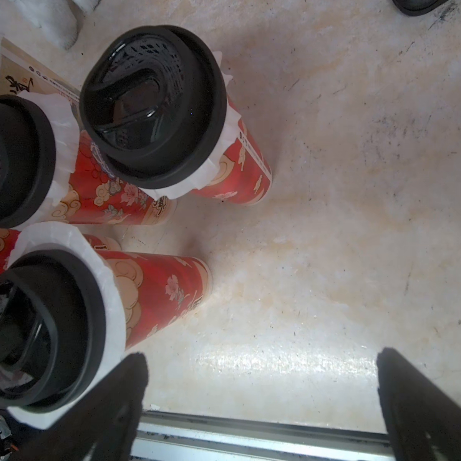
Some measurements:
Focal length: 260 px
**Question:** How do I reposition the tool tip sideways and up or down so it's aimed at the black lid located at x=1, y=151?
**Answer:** 6.6 in left and 2.1 in up should do it.

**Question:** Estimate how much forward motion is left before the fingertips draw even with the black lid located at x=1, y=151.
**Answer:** Looks like 4.1 in.

